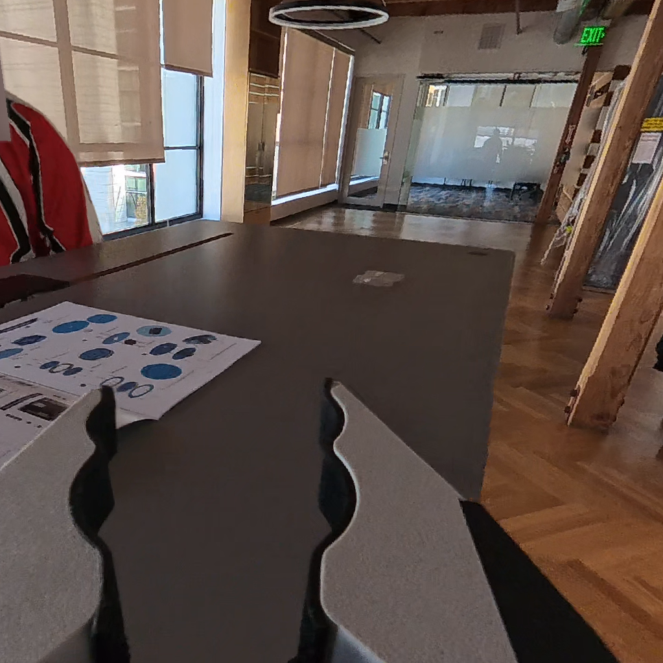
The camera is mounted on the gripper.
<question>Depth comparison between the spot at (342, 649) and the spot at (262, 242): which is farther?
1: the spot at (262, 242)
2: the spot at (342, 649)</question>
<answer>1: the spot at (262, 242)</answer>
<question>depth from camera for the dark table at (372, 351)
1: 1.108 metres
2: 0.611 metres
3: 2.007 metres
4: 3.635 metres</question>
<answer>2: 0.611 metres</answer>
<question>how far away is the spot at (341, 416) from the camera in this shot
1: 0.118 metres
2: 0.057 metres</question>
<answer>1: 0.118 metres</answer>
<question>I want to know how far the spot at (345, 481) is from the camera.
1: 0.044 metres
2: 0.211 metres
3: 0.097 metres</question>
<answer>3: 0.097 metres</answer>
